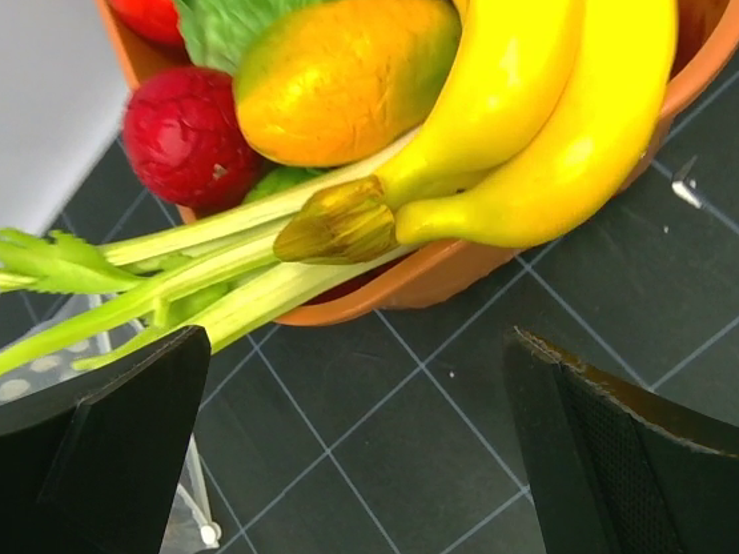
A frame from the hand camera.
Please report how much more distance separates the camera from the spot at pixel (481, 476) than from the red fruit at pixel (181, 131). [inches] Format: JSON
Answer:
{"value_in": 5.2}
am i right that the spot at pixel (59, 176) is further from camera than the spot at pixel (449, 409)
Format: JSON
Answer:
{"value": true}
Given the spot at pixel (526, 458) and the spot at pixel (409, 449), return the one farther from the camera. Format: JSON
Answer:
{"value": "spot at pixel (409, 449)"}
